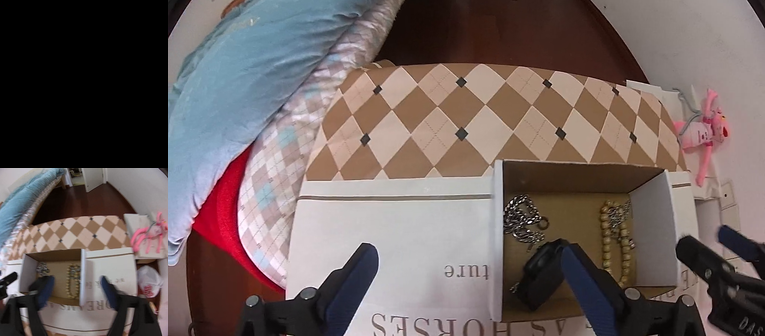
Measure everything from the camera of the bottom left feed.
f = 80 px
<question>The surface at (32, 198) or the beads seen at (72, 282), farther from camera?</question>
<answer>The surface at (32, 198).</answer>
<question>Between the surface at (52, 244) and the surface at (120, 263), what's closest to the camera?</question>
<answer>The surface at (120, 263).</answer>
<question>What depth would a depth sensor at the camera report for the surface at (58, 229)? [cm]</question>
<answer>29.9 cm.</answer>
